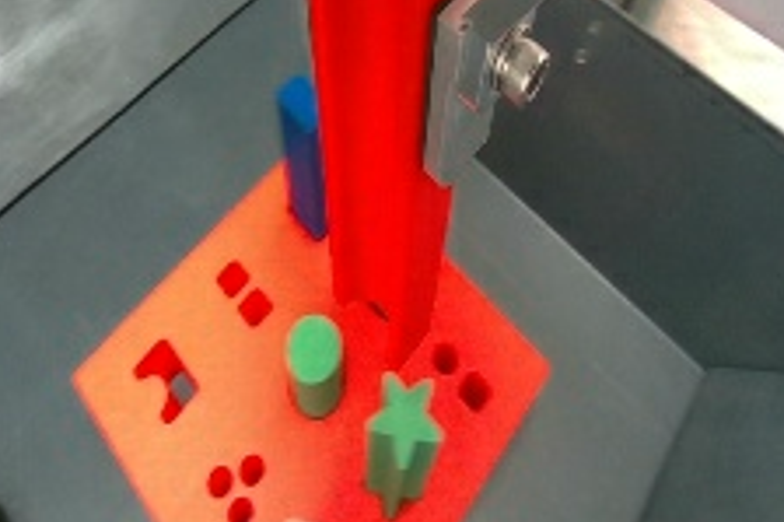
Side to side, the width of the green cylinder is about 3 centimetres.
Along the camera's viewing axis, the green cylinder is 32 centimetres out.
